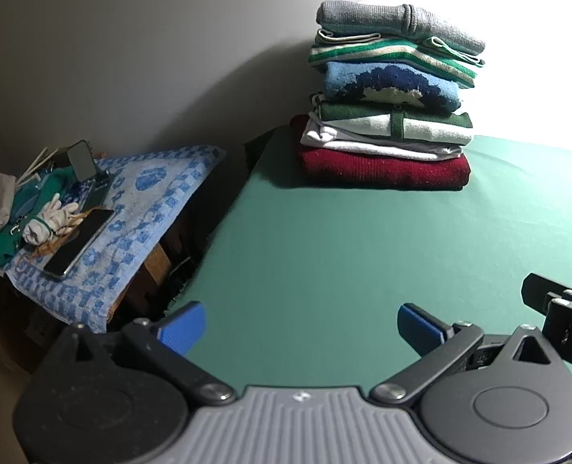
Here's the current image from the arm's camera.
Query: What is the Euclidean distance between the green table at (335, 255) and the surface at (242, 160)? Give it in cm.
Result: 44.2 cm.
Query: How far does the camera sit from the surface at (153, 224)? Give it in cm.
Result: 44.7 cm.
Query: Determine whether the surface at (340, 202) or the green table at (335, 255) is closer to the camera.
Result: The green table at (335, 255).
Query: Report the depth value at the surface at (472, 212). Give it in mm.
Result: 361 mm.
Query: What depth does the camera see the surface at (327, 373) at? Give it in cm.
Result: 24.2 cm.
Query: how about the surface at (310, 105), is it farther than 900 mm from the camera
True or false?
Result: False.
